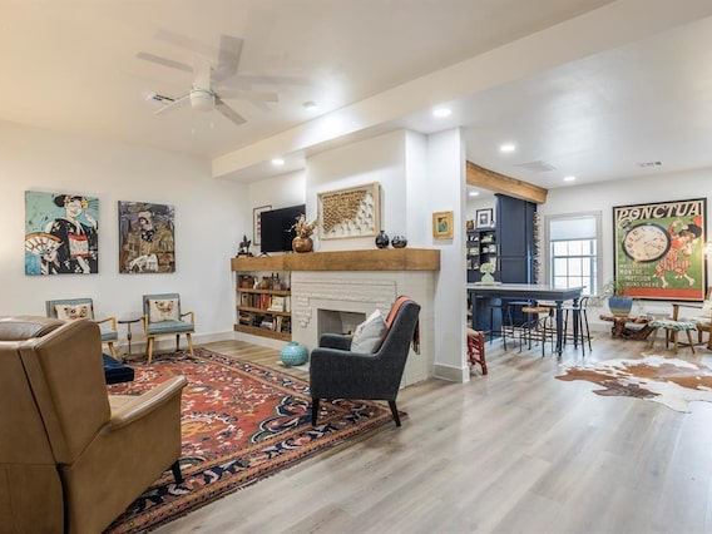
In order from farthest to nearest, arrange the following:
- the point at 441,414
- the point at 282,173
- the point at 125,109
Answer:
1. the point at 282,173
2. the point at 125,109
3. the point at 441,414

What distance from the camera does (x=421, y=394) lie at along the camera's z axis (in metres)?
3.84

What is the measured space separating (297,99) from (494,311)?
4.70 metres

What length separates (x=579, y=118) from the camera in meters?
4.25

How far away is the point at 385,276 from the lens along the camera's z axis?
4277mm

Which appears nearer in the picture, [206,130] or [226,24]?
[226,24]

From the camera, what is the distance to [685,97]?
12.3 ft

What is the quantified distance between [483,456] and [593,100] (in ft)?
11.0

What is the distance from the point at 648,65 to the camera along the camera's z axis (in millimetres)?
3114

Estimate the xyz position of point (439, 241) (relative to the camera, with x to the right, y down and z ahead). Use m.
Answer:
(0.92, -0.28, 4.42)

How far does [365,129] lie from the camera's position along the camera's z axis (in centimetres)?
437

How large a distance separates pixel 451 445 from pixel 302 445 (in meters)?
1.02

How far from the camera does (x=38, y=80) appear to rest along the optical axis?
12.5 ft

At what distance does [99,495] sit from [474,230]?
8.07m

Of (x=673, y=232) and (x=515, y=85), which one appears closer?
(x=515, y=85)

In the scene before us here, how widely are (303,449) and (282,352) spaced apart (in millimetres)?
2302

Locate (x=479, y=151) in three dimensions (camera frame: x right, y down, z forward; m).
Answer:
(1.62, -1.52, 5.28)

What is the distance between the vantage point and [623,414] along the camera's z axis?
10.9ft

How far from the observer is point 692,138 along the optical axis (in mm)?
4938

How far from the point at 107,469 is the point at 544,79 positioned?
384 cm

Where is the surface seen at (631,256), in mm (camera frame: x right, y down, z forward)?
(4825, -187, 7074)

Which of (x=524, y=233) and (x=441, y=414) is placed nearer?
(x=441, y=414)

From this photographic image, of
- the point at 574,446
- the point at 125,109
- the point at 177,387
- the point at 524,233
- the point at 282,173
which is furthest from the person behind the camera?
the point at 524,233
